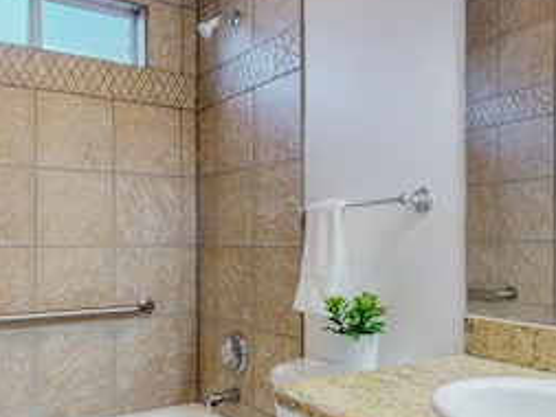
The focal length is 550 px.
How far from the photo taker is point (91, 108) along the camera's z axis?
2.35 metres

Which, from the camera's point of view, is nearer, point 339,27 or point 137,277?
point 339,27

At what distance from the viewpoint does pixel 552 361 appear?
3.69 ft

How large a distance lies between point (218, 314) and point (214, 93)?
0.99 metres

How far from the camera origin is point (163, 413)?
2.40 meters

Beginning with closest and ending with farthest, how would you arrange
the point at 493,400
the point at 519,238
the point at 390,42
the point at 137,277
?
the point at 493,400 < the point at 519,238 < the point at 390,42 < the point at 137,277

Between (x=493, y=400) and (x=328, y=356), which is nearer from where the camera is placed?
(x=493, y=400)

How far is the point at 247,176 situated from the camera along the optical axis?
2.23 meters

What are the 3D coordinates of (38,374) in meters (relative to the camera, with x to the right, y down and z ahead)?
(-0.98, 0.69, 2.22)

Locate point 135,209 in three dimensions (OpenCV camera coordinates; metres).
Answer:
(-0.64, 0.01, 2.45)

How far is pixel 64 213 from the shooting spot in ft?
7.49

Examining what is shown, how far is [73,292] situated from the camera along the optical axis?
2287 millimetres

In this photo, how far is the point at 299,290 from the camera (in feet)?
5.42

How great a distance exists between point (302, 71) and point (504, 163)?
0.88 metres

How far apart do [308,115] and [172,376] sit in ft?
4.58

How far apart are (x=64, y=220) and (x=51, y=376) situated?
649 millimetres

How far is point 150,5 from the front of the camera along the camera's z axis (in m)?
2.52

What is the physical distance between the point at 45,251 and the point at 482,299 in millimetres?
1725

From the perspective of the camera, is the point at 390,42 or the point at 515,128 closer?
the point at 515,128

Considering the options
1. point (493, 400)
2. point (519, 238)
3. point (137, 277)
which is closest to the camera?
point (493, 400)

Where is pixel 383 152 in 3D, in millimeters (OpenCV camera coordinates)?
(305, -159, 1595)

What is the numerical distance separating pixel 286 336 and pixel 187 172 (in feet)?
3.30

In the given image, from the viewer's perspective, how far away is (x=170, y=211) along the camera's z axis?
2538mm
